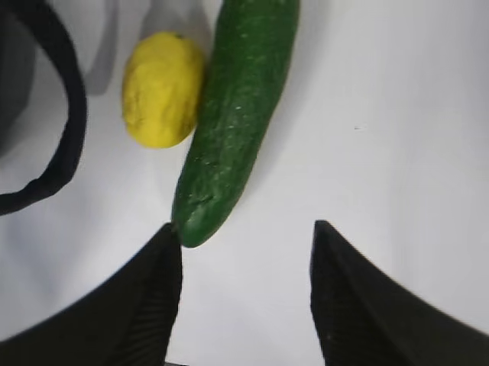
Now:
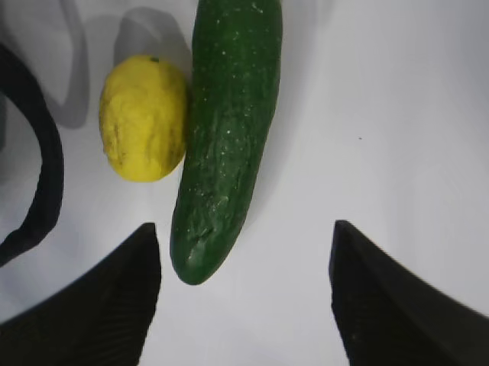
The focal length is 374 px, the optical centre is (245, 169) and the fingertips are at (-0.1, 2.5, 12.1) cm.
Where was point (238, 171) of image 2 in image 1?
[242, 145]
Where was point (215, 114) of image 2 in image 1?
[228, 91]
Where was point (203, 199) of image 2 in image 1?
[207, 167]
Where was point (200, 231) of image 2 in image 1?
[201, 196]
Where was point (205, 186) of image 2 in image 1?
[210, 156]
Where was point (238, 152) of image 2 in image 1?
[245, 127]
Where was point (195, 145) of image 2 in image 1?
[207, 118]
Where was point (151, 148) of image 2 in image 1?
[166, 117]
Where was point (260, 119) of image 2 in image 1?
[268, 99]
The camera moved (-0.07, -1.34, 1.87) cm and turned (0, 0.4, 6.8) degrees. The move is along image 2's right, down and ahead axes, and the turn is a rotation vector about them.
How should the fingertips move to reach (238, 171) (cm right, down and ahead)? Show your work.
Same point in image 1: (242, 145)
Lens distortion: small
Corrected for the turn = (242, 145) rotated by (0, -0.4, -6.8) degrees = (237, 146)
Shift in y = 146 - 171 = -25 px
Pixels from centre = 146 - 169 = -23 px
Depth = (focal length * move down - pixels from centre * move ahead) / shift = (374 * (-1.34) - (-23) * 1.87) / (-25) = (-501.16 - (-43.01)) / (-25) = -458.15 / (-25) = 18.3 cm
Right of the camera = (x - centre x) * depth / focal length = (238 - 245) * 18.3 / 374 = -0.3 cm
Down from the camera = (y - centre y) * depth / focal length = (171 - 169) * 18.3 / 374 = 0.1 cm
Offset = (right, down, depth) - fingertips = (-0.3, 0.1, 18.3) - (-0.1, 2.5, 12.1) = (-0.2, -2.4, 6.2) cm
Is that point where the fingertips would close? no
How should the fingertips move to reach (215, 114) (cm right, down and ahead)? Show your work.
Same point in image 1: (228, 91)
Lens distortion: small
Corrected for the turn = (228, 91) rotated by (0, -0.4, -6.8) degrees = (216, 94)
Shift in y = 94 - 114 = -20 px
Pixels from centre = 94 - 169 = -75 px
Depth = (focal length * move down - pixels from centre * move ahead) / shift = (374 * (-1.34) - (-75) * 1.87) / (-20) = (-501.16 - (-140.25)) / (-20) = -360.91 / (-20) = 18.0 cm
Right of the camera = (x - centre x) * depth / focal length = (215 - 245) * 18.0 / 374 = -1.4 cm
Down from the camera = (y - centre y) * depth / focal length = (114 - 169) * 18.0 / 374 = -2.6 cm
Offset = (right, down, depth) - fingertips = (-1.4, -2.6, 18.0) - (-0.1, 2.5, 12.1) = (-1.3, -5.1, 5.9) cm
Is that point where the fingertips would close? no
